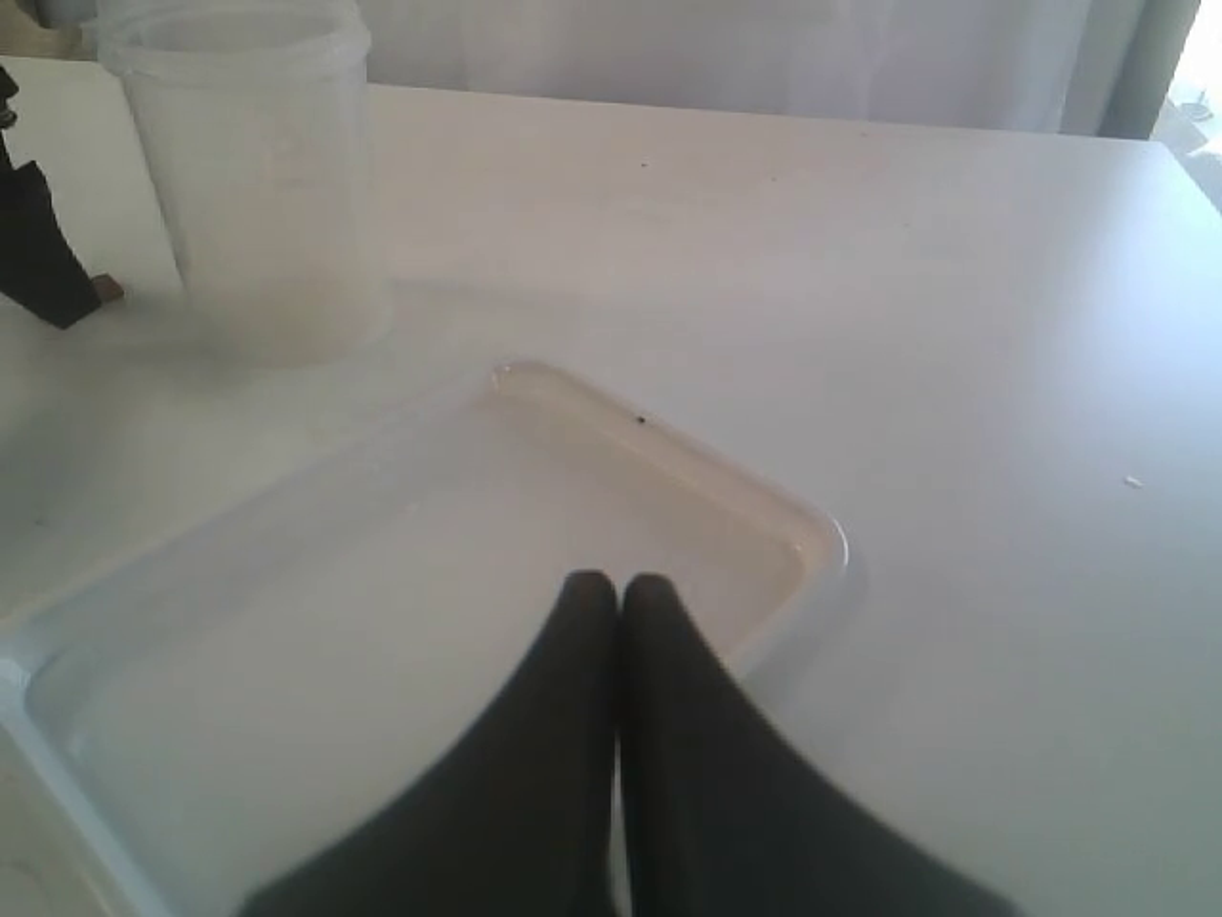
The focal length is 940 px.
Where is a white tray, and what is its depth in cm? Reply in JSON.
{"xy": [252, 686], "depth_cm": 27.1}
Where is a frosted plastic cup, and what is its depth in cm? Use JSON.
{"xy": [243, 86], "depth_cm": 30.3}
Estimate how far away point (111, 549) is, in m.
0.313
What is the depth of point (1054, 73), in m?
0.706
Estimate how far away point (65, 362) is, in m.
0.403
